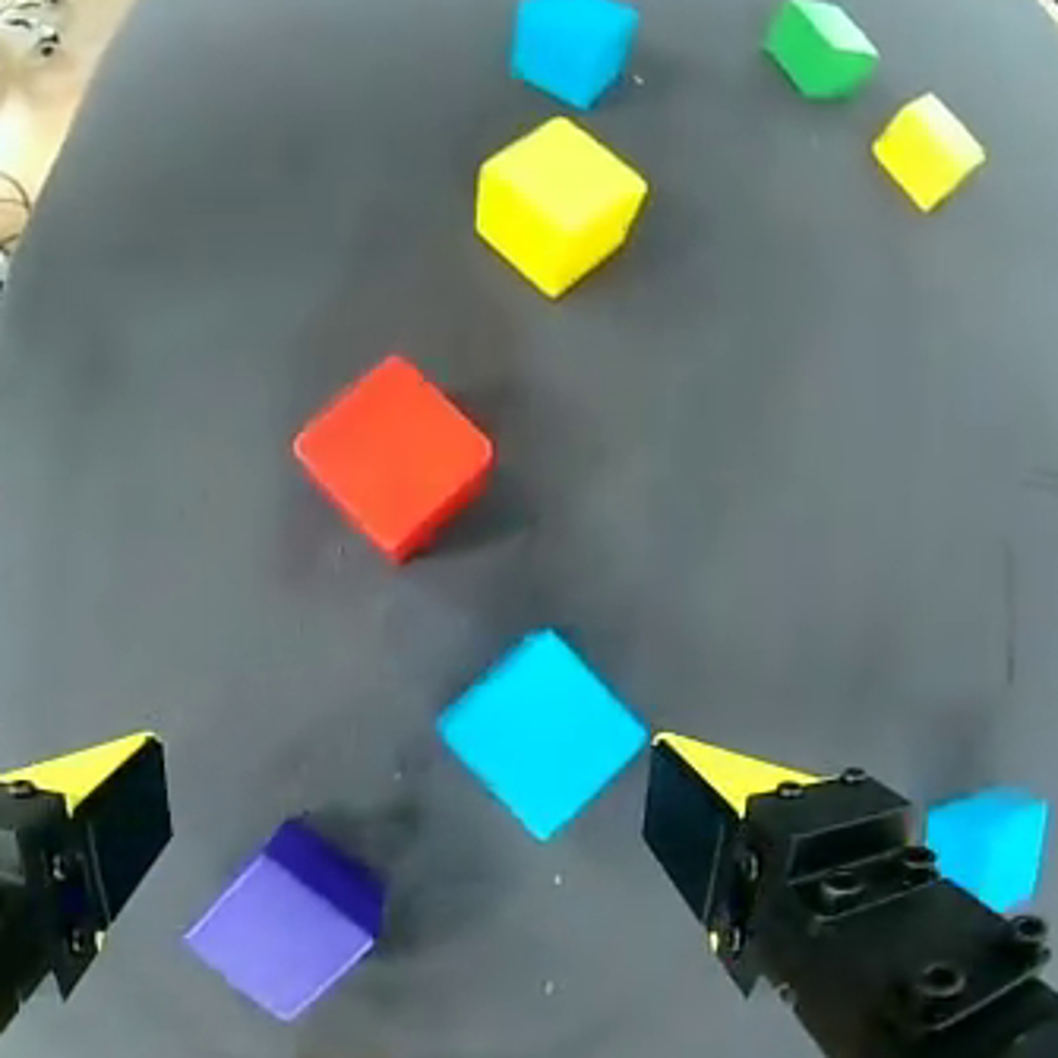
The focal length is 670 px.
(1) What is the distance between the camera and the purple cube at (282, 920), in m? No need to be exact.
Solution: The camera is 0.11 m from the purple cube at (282, 920).
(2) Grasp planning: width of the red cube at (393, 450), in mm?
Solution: Somewhere near 33 mm.
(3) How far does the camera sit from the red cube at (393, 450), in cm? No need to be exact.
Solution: 13 cm.
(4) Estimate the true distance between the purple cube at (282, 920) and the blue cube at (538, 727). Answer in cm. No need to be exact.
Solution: About 6 cm.
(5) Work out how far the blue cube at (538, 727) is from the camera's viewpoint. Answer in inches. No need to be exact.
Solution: It's about 5 in away.
